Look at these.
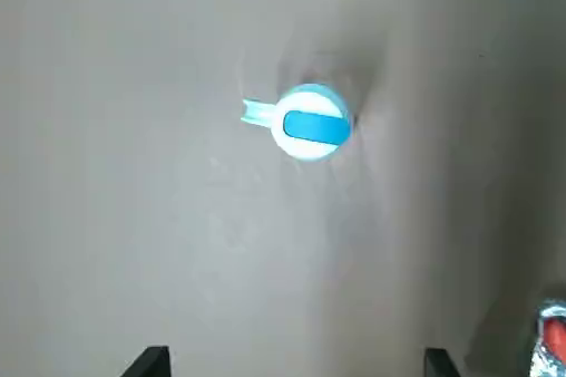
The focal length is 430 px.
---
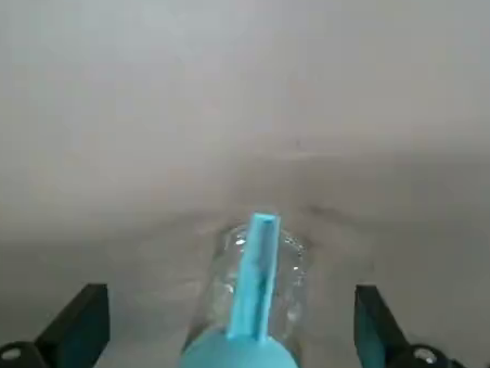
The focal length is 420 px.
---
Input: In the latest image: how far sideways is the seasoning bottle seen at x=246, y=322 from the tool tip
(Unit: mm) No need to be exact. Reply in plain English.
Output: 2 millimeters to the right to line up with the seasoning bottle seen at x=246, y=322.
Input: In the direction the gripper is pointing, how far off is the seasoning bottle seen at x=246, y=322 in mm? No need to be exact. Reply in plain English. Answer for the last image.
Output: 58 millimeters along the approach axis.
